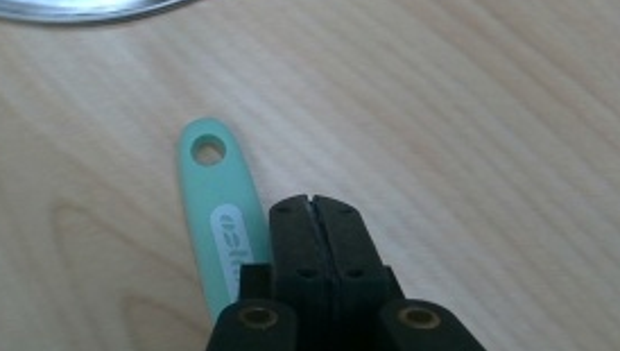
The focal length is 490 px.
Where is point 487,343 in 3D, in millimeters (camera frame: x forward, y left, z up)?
(117, -42, -40)

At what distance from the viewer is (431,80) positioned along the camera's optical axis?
134mm

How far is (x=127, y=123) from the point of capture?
0.120m

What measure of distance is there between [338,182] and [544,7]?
0.078 meters

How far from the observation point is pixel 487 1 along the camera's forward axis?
0.467ft

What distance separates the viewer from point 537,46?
0.140 m

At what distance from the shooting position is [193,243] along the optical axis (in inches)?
4.44

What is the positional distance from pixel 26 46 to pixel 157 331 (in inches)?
3.13

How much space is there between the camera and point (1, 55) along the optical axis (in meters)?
0.120

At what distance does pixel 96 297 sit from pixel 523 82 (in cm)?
12.1

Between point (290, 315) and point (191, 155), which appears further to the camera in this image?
point (191, 155)

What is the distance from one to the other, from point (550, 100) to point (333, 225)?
3.21 inches

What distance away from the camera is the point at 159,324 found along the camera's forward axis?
108mm

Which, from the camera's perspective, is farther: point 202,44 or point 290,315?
point 202,44

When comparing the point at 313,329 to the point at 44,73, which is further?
the point at 44,73

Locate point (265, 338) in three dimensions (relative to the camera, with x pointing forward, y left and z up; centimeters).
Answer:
(6.4, 0.6, -2.2)

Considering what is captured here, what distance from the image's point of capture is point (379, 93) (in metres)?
0.131
